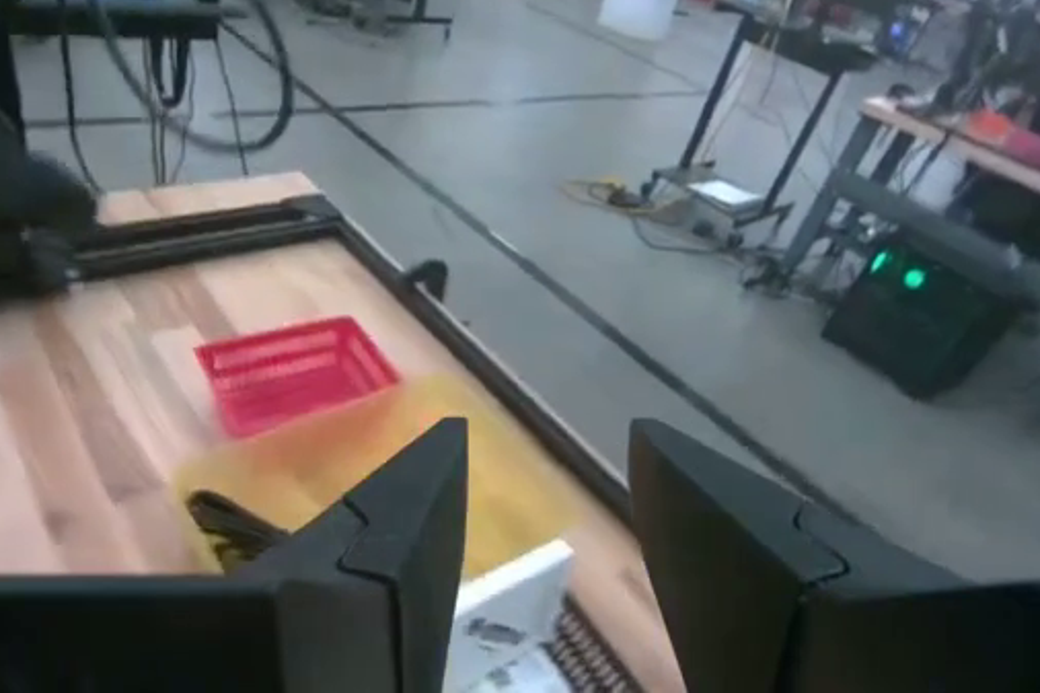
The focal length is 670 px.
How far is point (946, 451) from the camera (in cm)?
236.3
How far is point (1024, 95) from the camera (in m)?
2.596
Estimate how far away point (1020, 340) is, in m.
3.164
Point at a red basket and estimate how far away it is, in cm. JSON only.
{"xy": [296, 375], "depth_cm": 64.9}
